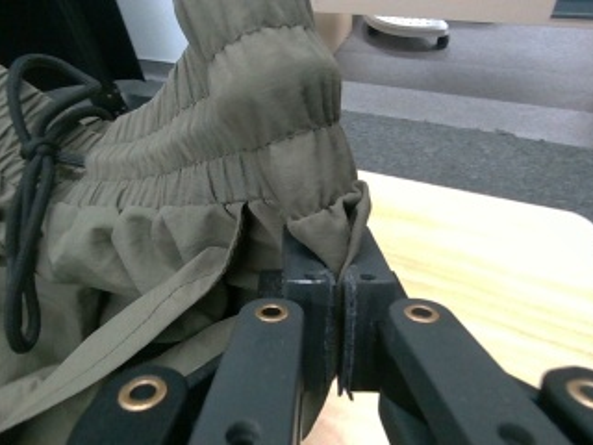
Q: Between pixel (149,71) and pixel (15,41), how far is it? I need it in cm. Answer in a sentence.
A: In the real scene, pixel (15,41) and pixel (149,71) are separated by 56.0 cm, point to point.
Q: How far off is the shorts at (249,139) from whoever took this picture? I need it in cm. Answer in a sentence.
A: Relative to the camera, the shorts at (249,139) sits at a depth of 8.8 cm.
